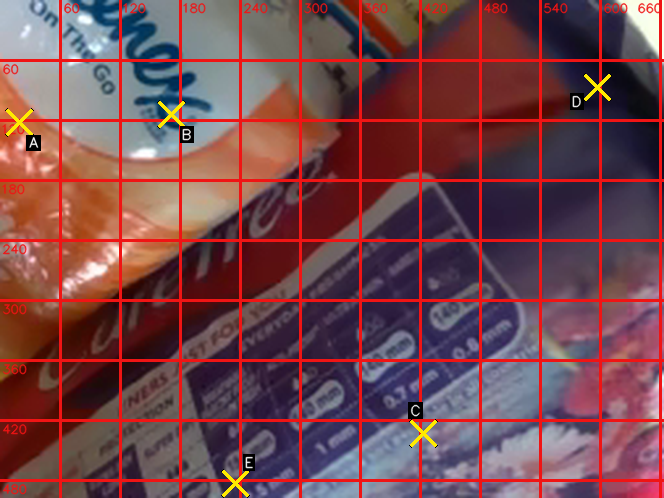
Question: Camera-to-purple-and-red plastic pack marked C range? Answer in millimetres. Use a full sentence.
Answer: The camera is separated from the purple-and-red plastic pack marked C by 90 mm.

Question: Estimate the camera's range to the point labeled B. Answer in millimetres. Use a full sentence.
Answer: The camera is separated from the point labeled B by 97 mm.

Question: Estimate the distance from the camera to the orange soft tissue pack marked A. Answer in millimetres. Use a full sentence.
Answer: In this image, the depth of the orange soft tissue pack marked A is roughly 97 mm.

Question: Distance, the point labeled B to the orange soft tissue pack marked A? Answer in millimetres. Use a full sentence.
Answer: The real-world distance between the point labeled B and the orange soft tissue pack marked A is approximately 18 mm.

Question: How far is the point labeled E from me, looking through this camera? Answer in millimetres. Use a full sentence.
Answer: Along the camera's viewing axis, the point labeled E is 95 mm out.

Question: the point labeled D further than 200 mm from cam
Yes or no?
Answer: no

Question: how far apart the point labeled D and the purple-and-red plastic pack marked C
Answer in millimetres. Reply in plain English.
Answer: Straight-line distance, the point labeled D to the purple-and-red plastic pack marked C: 44 mm.

